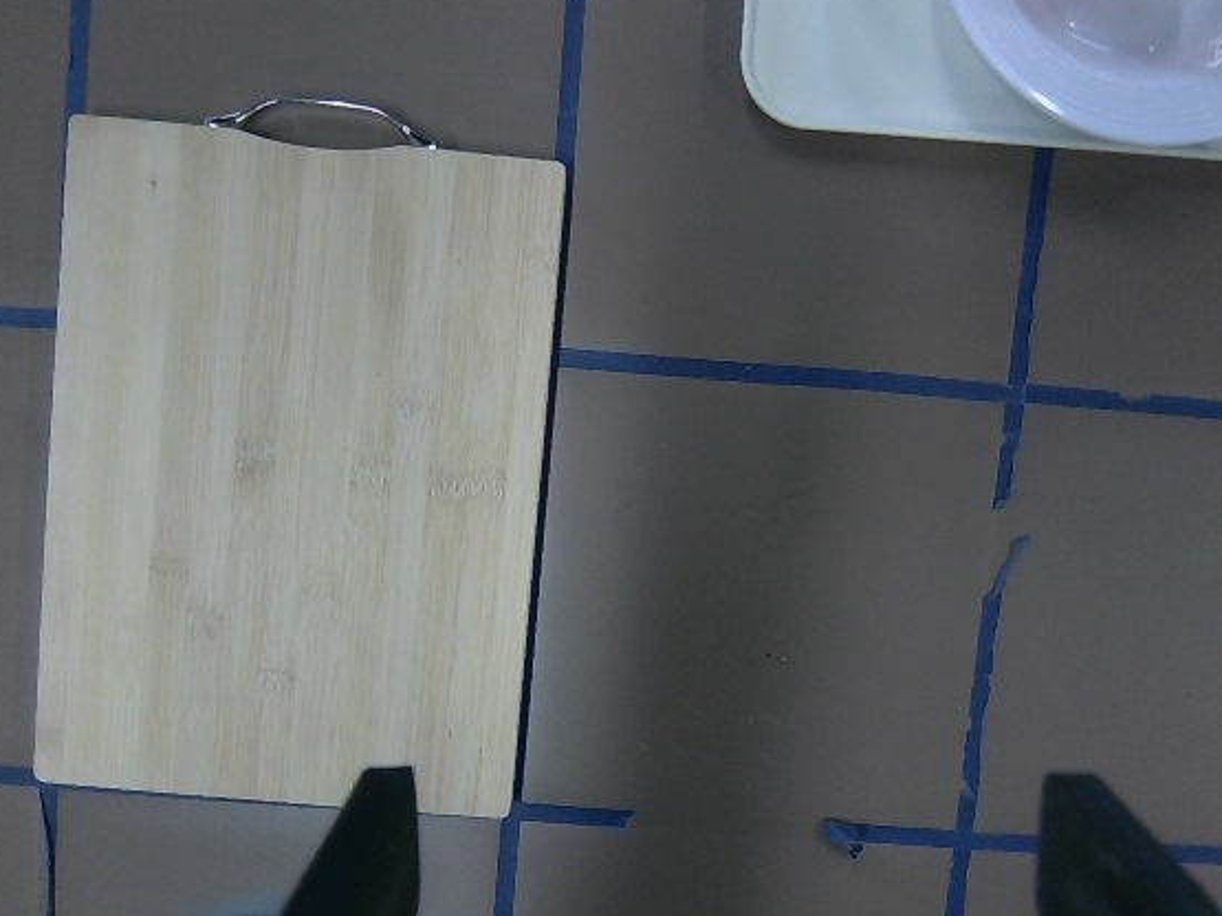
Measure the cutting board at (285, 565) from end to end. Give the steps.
True size ≈ 32.7 cm
Edges: (268, 797), (317, 150)
Size in pixels = √((317 − 268)² + (797 − 150)²) = 649 px
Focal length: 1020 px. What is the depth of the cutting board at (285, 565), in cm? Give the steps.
Distance from the camera = focal length × true size ÷ size in pixels = 1020 × 32.7 ÷ 649 = 51.4 cm
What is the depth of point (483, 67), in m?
0.506
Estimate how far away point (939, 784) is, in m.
0.539
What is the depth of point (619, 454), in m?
0.523
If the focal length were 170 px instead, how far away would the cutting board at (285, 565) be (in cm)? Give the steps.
Distance from the camera = focal length × true size ÷ size in pixels = 170 × 32.7 ÷ 649 = 8.6 cm
